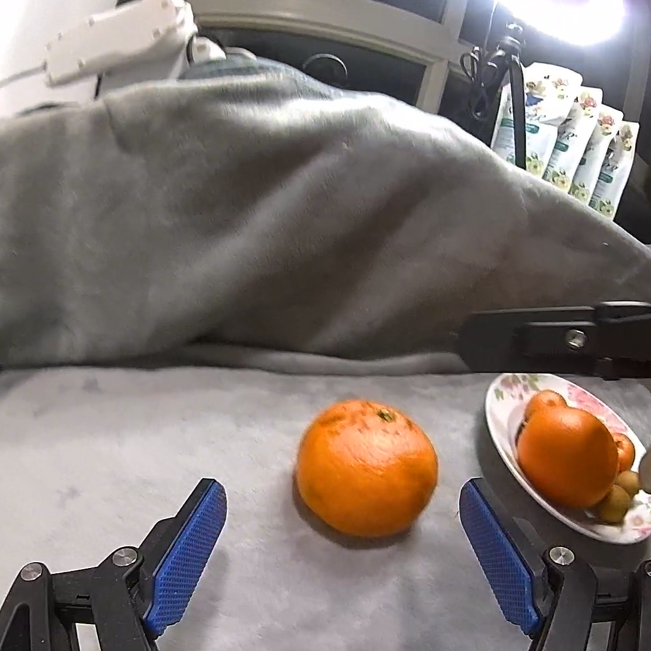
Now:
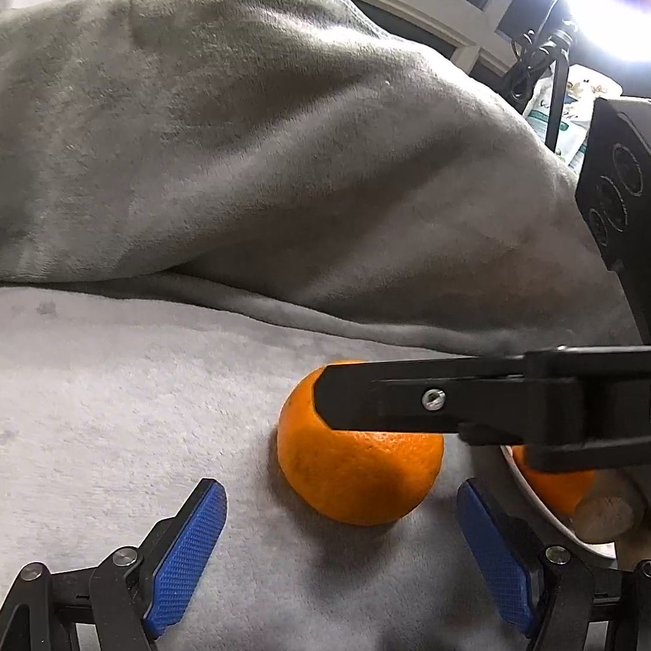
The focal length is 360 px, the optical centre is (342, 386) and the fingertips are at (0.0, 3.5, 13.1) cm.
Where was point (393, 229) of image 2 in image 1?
[381, 273]
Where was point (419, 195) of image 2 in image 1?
[398, 239]
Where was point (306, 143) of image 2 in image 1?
[285, 217]
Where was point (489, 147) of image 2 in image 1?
[452, 180]
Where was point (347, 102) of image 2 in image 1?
[313, 172]
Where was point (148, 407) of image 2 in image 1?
[188, 459]
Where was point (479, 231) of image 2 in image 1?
[458, 259]
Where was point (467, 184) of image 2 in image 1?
[438, 219]
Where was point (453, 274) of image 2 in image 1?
[444, 302]
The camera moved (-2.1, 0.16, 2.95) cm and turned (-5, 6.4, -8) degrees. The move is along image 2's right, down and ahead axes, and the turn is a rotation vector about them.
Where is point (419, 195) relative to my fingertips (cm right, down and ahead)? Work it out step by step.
Same point in image 1: (398, 239)
Lens distortion: too large to triangulate
Estimated depth ≈ 20.7 cm
Right of the camera ≈ 5.0 cm
Down from the camera ≈ -12.4 cm
From the fingertips = (right, down, depth) − fingertips = (5.0, -12.4, 20.7) − (0.0, 3.5, 13.1) = (5.0, -15.9, 7.6) cm
If I closed now, would that point be between the fingertips? no
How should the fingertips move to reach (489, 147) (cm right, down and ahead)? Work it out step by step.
Same point in image 1: (452, 180)
Lens distortion: too large to triangulate
Estimated depth ≈ 18.3 cm
Right of the camera ≈ 9.6 cm
Down from the camera ≈ -15.7 cm
From the fingertips = (right, down, depth) − fingertips = (9.6, -15.7, 18.3) − (0.0, 3.5, 13.1) = (9.6, -19.2, 5.2) cm
If I closed now, would that point be between the fingertips? no
